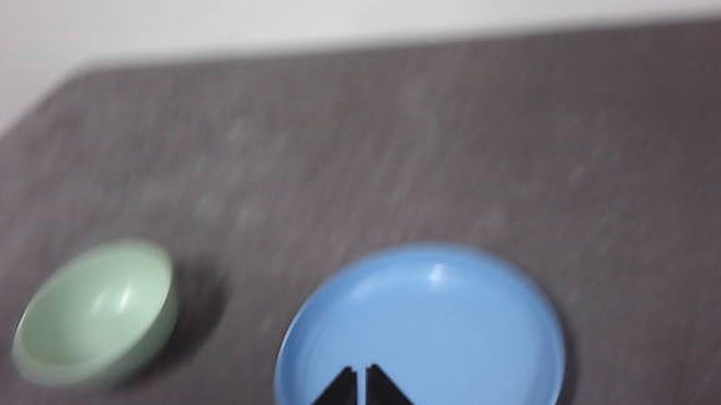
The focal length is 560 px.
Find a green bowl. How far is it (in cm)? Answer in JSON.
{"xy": [96, 314], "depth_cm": 51.2}
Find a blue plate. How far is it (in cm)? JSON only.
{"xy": [424, 356], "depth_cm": 41.6}
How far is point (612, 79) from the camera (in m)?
0.586
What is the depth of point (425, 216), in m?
0.518
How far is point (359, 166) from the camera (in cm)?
59.1
